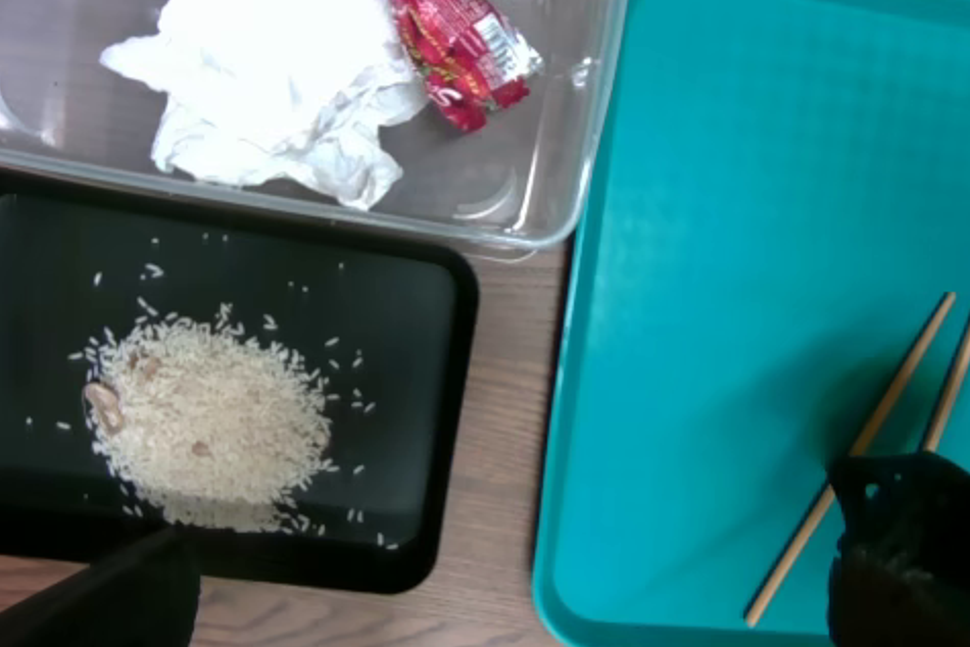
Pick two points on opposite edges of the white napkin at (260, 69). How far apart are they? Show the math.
True span ≈ 15.3 cm
Edges: (122, 44), (425, 99)
Span in pixels = √((425 − 122)² + (99 − 44)²) = 308 px
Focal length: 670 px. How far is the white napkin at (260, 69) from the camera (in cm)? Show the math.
Distance = focal length × true span / span in pixels = 670 × 15.3 / 308 = 33.3 cm
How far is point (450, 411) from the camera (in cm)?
38.1
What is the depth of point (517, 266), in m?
0.382
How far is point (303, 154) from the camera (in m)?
0.336
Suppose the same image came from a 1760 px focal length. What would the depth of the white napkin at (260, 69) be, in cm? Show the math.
Distance = focal length × true span / span in pixels = 1760 × 15.3 / 308 = 87.4 cm
